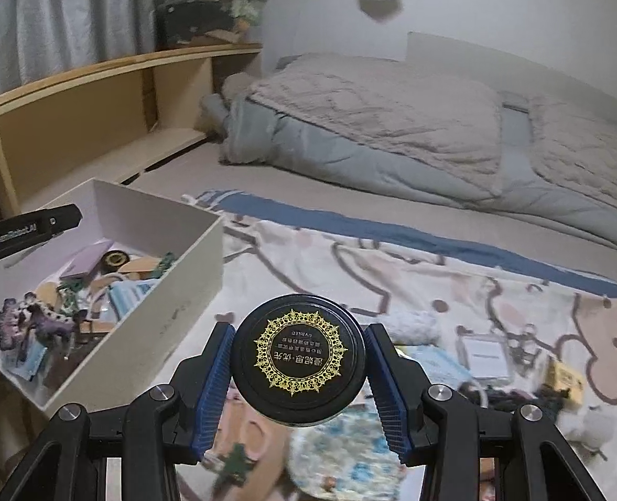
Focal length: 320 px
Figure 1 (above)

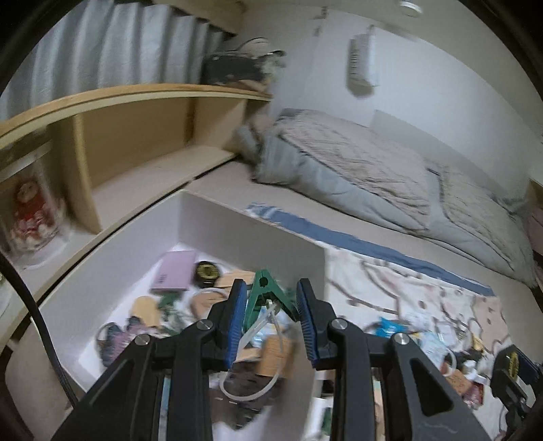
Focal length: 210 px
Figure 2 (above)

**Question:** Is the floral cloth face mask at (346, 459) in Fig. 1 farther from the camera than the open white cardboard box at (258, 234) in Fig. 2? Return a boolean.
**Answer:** False

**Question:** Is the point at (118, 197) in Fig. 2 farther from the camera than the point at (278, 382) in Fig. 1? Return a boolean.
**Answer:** True

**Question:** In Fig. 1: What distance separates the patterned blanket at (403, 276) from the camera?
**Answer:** Approx. 45.7cm

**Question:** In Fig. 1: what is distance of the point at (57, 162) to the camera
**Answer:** Approx. 67.0cm

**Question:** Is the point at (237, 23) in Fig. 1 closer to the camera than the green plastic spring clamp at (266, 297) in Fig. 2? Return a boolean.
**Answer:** False

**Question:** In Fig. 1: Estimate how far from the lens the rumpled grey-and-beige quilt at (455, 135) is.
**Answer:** Approx. 70.0cm

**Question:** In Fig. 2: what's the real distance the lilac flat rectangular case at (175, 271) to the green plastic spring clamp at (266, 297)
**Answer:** Approx. 23.2cm

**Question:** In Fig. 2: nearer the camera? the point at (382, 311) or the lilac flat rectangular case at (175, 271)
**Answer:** The lilac flat rectangular case at (175, 271)

